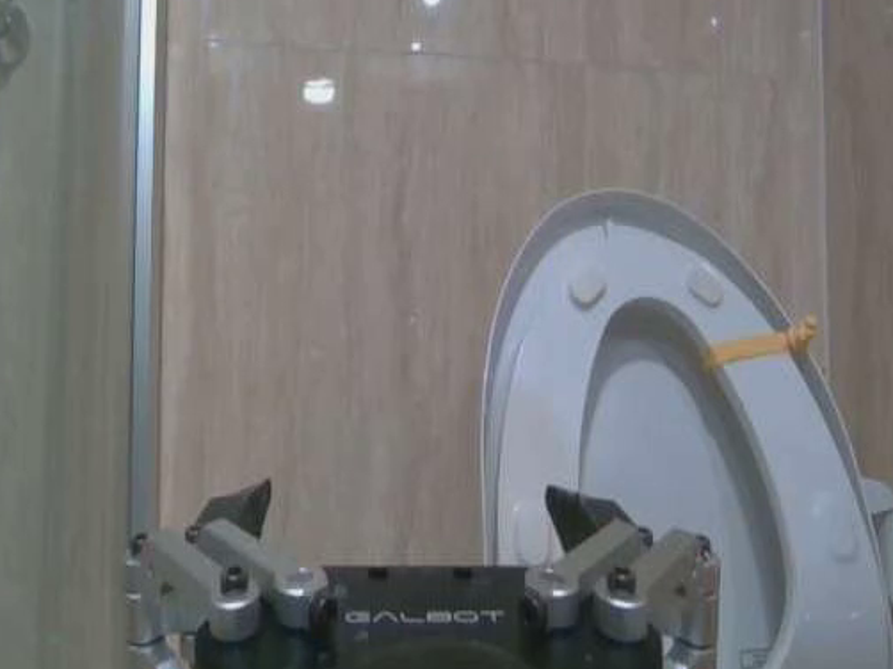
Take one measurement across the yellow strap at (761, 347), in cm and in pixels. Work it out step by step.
Physical size: about 10.8 cm
Edges: (706, 364), (817, 330)
Size in pixels = sqrt((817 - 706)^2 + (364 - 330)^2) = 116 px
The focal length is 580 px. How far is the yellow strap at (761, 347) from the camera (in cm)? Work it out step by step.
Depth = focal length * physical size / size in pixels = 580 * 10.8 / 116 = 54.0 cm
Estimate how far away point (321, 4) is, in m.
0.885
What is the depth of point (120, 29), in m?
0.787
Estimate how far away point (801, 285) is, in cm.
86.5
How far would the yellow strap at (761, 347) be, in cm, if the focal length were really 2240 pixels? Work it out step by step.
Depth = focal length * physical size / size in pixels = 2240 * 10.8 / 116 = 208.6 cm
